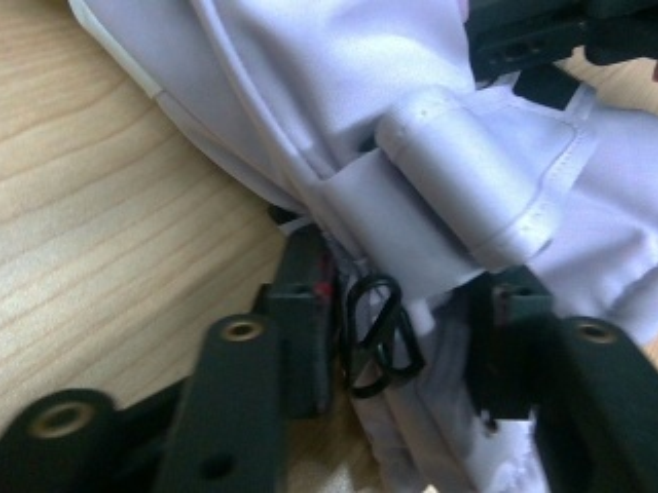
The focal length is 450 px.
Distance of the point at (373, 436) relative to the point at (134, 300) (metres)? 0.060
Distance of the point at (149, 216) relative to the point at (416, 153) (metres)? 0.068
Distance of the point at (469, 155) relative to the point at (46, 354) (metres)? 0.092
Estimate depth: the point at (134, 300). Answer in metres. 0.102
